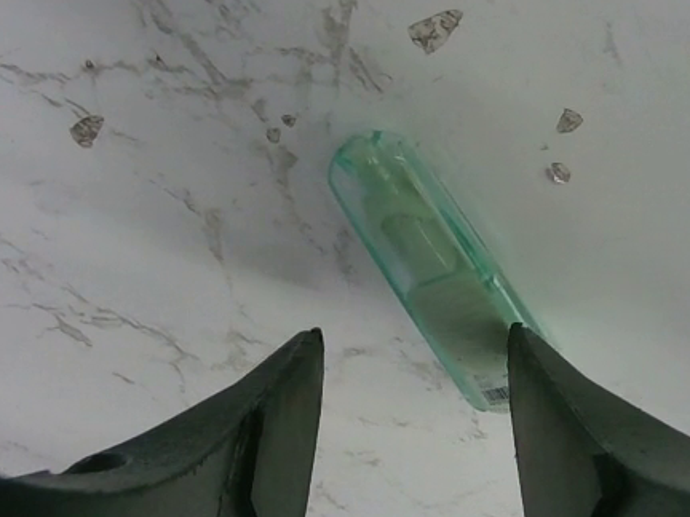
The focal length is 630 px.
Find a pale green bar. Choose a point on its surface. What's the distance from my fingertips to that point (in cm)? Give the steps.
Where the fingertips would meet: pixel (414, 339), depth ≈ 14.9 cm
Pale green bar: pixel (425, 259), depth ≈ 14.3 cm
Forward = object depth - fingertip depth = 14.3 - 14.9 = -0.6 cm
Right of the fingertips ≈ 0.3 cm
Down from the fingertips ≈ -1.9 cm
Total distance = √(forward² + right² + down²) = √((-0.6)² + 0.3² + (-1.9)²) = 2.0 cm
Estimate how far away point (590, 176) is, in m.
0.14
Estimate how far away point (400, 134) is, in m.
0.14
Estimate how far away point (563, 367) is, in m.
0.11
